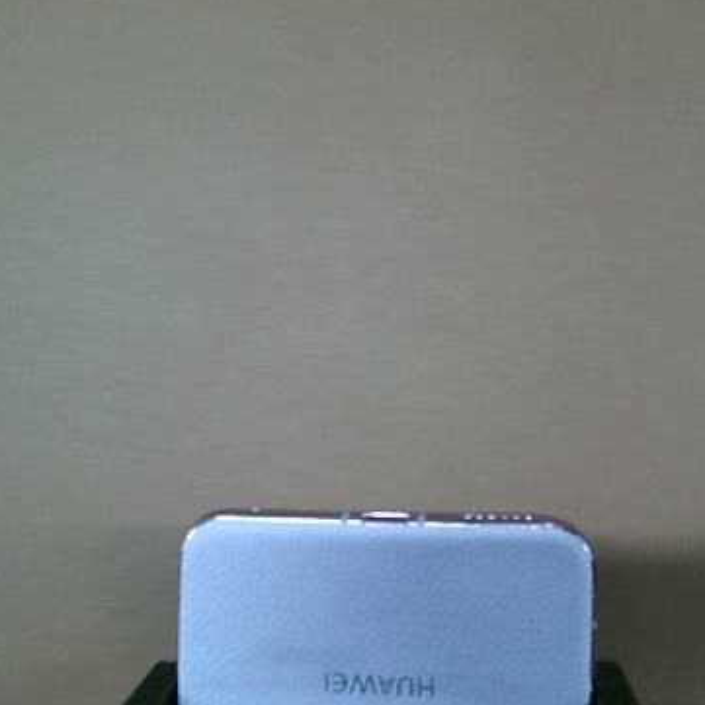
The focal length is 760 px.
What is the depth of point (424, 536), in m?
0.130
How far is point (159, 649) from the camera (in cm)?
18.5
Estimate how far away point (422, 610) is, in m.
0.129
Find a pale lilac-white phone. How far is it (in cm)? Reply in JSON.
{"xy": [385, 666], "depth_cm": 12.9}
